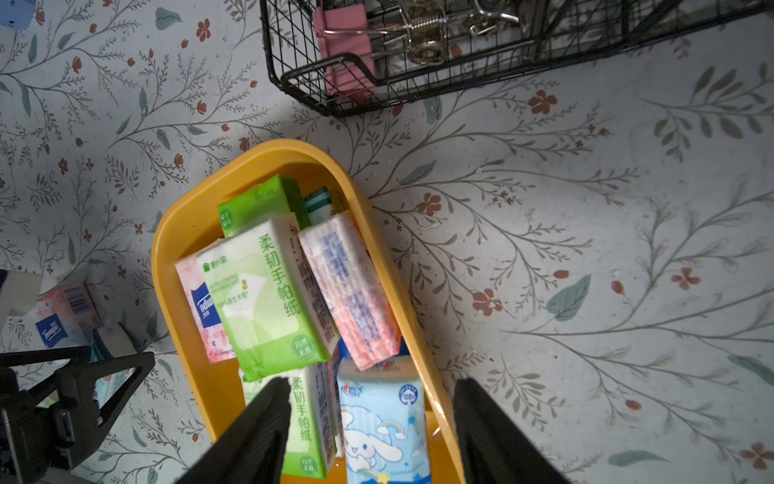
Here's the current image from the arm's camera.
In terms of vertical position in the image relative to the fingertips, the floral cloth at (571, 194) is further up.
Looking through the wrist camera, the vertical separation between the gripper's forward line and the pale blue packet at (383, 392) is 58 mm down.
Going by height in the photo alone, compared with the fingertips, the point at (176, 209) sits higher.
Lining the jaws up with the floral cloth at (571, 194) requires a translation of 126 mm to the right and 32 mm up.
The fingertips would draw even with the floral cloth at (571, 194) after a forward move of 108 mm.
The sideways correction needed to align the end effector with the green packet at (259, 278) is 69 mm to the left.
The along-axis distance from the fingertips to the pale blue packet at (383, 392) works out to 41 mm.
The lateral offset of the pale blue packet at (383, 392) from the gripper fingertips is 4 mm to the right.
